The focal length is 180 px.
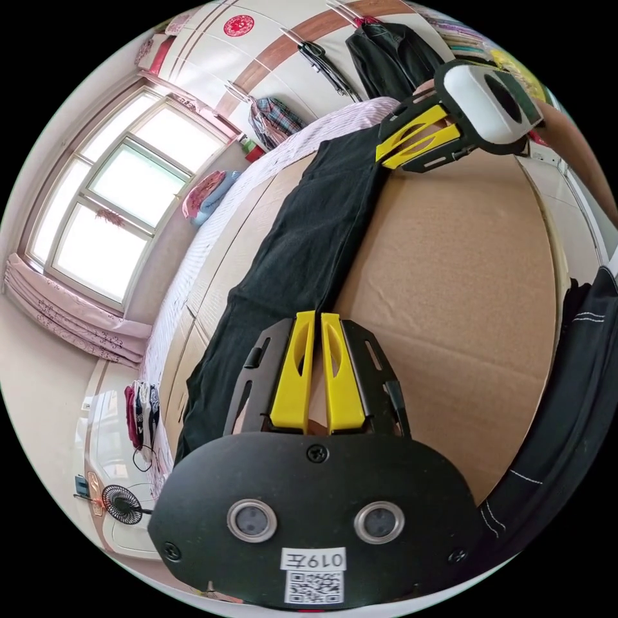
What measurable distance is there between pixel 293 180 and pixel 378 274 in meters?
0.551

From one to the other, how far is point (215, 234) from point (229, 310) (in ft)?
3.439

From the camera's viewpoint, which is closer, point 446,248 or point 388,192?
point 446,248

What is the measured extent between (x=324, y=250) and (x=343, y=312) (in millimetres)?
106

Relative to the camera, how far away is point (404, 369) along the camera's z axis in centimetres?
17.2

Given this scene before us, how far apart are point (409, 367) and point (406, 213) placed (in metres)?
0.218

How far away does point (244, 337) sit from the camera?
1.124ft

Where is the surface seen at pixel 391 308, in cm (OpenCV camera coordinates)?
(9.3, -0.7, 20.4)

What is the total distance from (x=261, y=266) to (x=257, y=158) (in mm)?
3362

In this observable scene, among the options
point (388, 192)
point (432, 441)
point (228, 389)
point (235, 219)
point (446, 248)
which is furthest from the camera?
point (235, 219)

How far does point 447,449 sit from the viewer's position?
0.113 meters

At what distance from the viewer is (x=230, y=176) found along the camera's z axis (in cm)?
183.2

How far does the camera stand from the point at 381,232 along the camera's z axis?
0.245 metres

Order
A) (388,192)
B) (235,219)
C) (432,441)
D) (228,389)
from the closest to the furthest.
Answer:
(432,441), (388,192), (228,389), (235,219)

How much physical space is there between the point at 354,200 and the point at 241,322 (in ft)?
1.048

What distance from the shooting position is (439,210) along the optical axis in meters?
0.195

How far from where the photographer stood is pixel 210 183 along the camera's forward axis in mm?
1744

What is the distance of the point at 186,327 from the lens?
72.6cm

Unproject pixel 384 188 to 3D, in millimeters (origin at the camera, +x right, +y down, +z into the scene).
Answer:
(131, -228, 268)

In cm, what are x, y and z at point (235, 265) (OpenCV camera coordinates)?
(-25.5, -16.4, 56.4)

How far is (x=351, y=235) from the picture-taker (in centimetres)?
25.0

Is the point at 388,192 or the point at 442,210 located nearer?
the point at 442,210

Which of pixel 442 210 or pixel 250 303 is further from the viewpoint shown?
pixel 250 303
